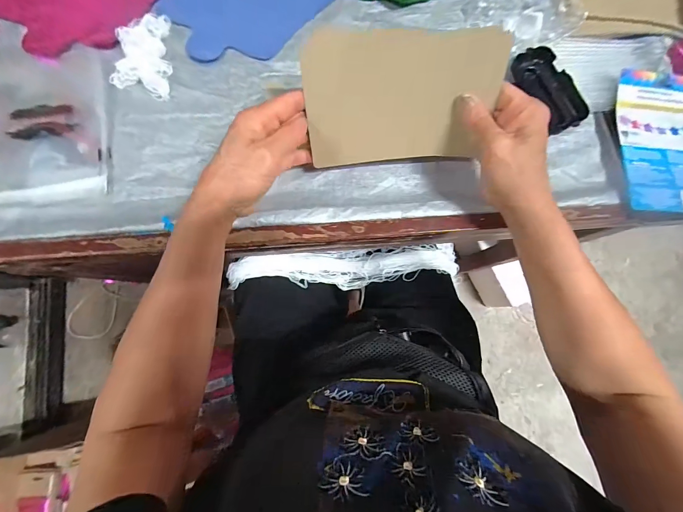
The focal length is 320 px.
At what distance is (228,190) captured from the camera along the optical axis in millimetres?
271

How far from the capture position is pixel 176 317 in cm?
27.1

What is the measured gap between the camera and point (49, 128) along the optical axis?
14.92 inches

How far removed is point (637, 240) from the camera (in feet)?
3.460

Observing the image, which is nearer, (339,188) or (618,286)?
(339,188)

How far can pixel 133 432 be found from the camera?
26.5 cm

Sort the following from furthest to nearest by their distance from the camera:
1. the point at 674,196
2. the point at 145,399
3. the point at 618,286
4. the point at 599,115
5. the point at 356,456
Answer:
the point at 618,286 → the point at 599,115 → the point at 674,196 → the point at 145,399 → the point at 356,456

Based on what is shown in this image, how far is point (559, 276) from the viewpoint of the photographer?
12.09 inches

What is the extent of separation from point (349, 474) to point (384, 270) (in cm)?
37.8

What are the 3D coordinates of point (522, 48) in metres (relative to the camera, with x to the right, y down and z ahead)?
(0.228, -0.262, 0.401)

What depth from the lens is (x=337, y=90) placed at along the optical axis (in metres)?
0.334

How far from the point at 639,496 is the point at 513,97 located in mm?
360

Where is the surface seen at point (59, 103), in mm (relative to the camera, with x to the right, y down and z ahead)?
(-346, -187, 390)

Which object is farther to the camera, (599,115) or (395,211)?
(599,115)

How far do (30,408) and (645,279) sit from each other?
189.5cm

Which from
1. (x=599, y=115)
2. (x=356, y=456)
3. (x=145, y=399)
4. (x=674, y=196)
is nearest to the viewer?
(x=356, y=456)

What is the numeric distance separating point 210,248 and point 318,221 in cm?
12.4

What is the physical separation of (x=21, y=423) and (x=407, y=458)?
3.646 ft

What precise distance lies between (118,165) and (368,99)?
0.298 metres

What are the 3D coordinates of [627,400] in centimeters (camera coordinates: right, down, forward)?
(25.8, 13.0, 28.7)

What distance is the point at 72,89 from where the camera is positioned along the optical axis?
1.285ft

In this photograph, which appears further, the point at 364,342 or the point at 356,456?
the point at 364,342

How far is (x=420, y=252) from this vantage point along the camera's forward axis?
54.6 centimetres
